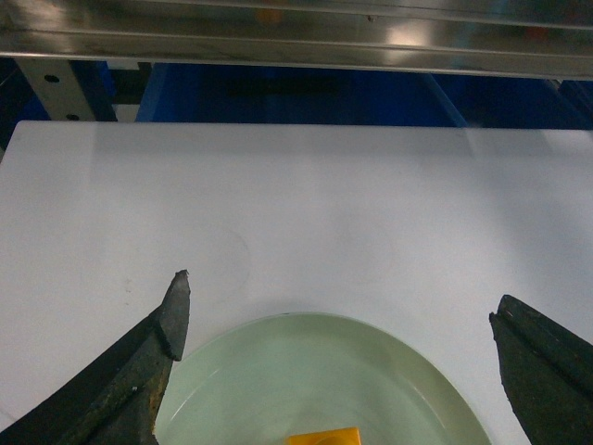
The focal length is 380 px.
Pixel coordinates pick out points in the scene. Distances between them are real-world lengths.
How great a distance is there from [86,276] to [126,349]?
173 mm

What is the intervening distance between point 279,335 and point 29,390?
0.130 metres

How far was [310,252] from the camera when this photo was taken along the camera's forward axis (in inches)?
9.66

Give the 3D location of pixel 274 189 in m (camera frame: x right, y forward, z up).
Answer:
(-0.022, 0.269, 0.030)

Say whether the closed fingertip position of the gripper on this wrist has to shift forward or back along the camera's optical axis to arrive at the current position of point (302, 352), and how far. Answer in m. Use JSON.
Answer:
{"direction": "forward", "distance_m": 0.104}

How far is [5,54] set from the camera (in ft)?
0.686

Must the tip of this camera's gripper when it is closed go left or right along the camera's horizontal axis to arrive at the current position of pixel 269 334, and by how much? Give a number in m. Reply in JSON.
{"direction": "left", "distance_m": 0.028}

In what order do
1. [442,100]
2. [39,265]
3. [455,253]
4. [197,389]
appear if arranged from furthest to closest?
[442,100]
[455,253]
[39,265]
[197,389]

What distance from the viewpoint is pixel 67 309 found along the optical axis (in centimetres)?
21.1

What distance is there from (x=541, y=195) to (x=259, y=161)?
22.6 centimetres

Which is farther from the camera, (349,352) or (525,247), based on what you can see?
(525,247)

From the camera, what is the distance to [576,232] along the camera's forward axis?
0.282m

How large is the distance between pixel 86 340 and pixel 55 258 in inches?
2.33

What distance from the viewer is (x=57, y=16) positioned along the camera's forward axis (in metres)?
0.205

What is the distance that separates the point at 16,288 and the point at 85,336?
54 mm

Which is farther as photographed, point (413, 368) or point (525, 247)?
point (525, 247)

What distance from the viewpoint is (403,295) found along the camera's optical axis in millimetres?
237

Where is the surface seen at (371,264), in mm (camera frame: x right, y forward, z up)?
(43, 246, -23)

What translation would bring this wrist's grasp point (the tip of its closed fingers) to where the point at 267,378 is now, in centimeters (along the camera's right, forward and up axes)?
(-2.9, 9.7, -5.6)

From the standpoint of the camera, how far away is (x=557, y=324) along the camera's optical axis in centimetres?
8.5

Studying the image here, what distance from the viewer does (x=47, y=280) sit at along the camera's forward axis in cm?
21.8

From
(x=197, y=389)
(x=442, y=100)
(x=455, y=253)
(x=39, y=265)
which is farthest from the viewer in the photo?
(x=442, y=100)

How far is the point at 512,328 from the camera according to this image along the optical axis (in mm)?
92

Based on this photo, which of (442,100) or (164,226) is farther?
(442,100)

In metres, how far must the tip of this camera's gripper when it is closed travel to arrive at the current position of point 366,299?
0.137

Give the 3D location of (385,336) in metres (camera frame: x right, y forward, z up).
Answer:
(0.044, 0.201, -0.058)
